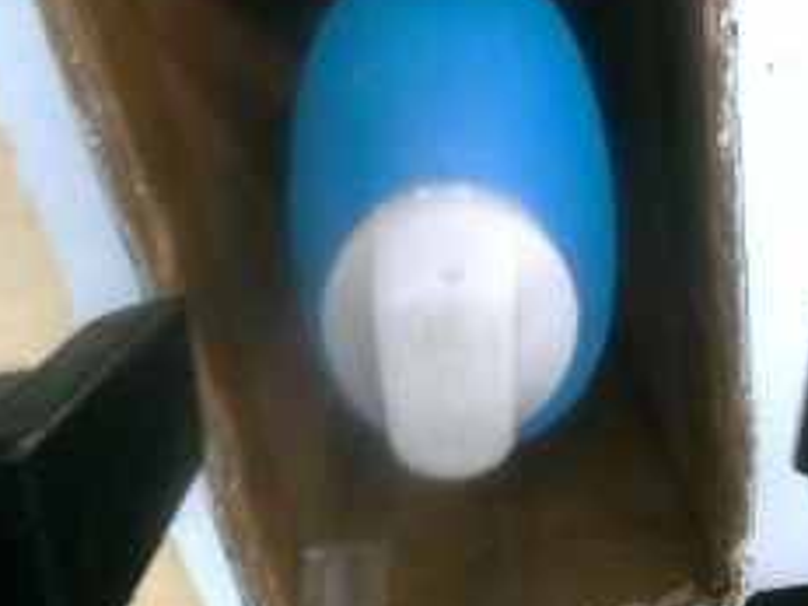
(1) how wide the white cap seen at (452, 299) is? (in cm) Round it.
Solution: 3
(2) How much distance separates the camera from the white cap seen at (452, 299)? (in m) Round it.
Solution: 0.09
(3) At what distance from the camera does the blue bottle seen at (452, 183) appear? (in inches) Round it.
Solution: 4
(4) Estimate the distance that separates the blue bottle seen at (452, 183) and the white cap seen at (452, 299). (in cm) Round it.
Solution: 2
